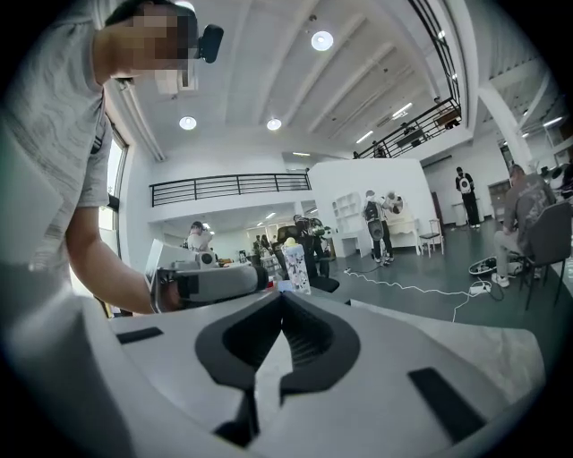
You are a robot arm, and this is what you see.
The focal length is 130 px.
What's the depth to the surface at x=238, y=137? Round it. Tell me briefly.
The surface at x=238, y=137 sits about 4.8 metres away.
need distance the surface at x=311, y=138 to the surface at x=262, y=165
Round it. Tell me briefly.
3.3 metres
Tell me: the surface at x=314, y=144 or the surface at x=262, y=165, which is nearer the camera? Tell me briefly.
The surface at x=262, y=165 is closer to the camera.
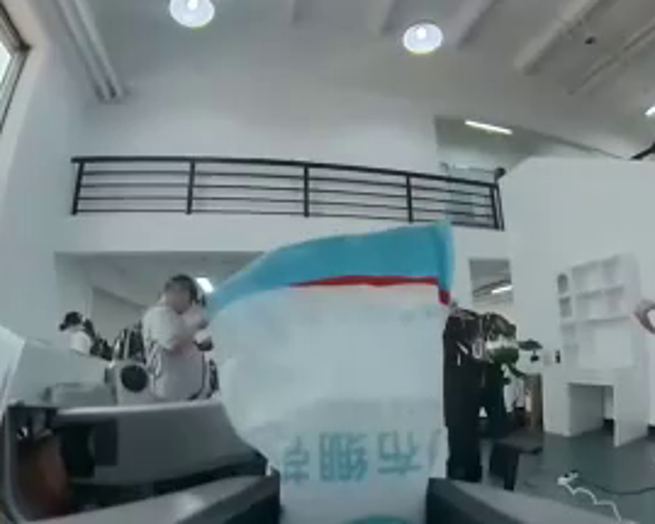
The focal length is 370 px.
What's the depth to the surface at x=644, y=269? Round it. Tell me briefly.
The surface at x=644, y=269 sits about 2.9 metres away.
need distance the surface at x=183, y=174 to the surface at x=463, y=262
Round it. Tell me briefly.
4.0 metres
Tell me: the surface at x=626, y=381 or the surface at x=439, y=108, which is nearer the camera? Tell me briefly.
The surface at x=626, y=381 is closer to the camera.
